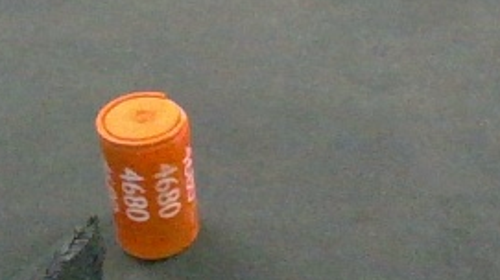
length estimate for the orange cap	0.089 m
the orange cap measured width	0.042 m
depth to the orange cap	0.367 m
